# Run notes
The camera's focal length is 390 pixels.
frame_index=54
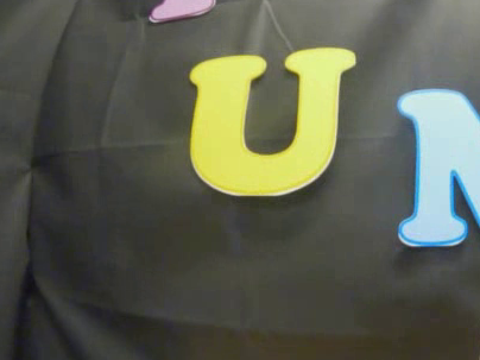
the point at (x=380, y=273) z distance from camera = 66 centimetres
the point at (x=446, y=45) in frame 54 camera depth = 66 centimetres
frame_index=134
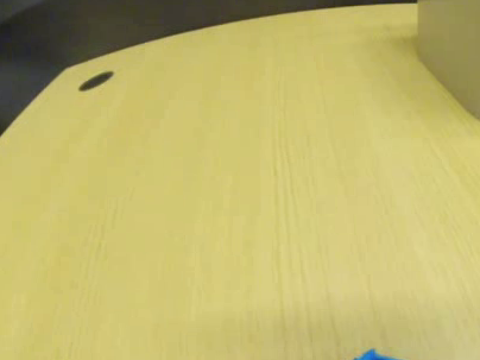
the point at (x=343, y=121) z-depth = 30 centimetres
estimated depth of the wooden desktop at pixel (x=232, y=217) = 25 centimetres
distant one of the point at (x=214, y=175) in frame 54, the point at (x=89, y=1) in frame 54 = the point at (x=89, y=1) in frame 54
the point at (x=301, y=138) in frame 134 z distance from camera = 30 centimetres
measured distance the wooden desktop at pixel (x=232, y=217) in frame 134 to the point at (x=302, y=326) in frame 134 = 10 centimetres
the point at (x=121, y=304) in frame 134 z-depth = 22 centimetres
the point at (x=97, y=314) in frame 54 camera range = 91 centimetres
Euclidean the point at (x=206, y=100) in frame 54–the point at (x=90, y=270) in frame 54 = 55 centimetres
